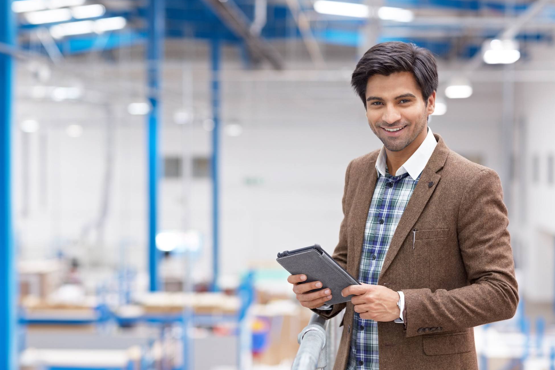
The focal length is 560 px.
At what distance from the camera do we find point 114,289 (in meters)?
9.19

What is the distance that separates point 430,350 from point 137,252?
1110cm

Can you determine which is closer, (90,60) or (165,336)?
(165,336)

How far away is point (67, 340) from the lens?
687 centimetres

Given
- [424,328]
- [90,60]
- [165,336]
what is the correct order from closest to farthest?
1. [424,328]
2. [165,336]
3. [90,60]

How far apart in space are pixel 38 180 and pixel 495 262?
980cm

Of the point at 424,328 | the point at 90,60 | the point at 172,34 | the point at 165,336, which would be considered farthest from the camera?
the point at 172,34

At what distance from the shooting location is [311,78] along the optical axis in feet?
20.2

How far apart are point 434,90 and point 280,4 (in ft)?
31.1

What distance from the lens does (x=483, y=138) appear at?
765cm

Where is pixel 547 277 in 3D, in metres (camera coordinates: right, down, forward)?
(3.01, 1.03, 6.30)

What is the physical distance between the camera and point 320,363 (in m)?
1.18

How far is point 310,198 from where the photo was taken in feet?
32.7

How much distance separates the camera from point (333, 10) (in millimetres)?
9014

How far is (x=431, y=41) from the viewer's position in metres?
7.94

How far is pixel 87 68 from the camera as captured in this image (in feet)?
24.3

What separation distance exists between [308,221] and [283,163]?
1137 mm

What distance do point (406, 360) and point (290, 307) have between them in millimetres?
7641

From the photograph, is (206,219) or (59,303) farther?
(206,219)

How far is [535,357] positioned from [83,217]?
8235 mm

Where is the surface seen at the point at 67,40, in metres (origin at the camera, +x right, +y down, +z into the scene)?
(-3.20, -2.20, 8.58)

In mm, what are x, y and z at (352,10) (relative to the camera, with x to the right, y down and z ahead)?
(1187, -2754, 8890)

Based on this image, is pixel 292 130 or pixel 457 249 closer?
pixel 457 249
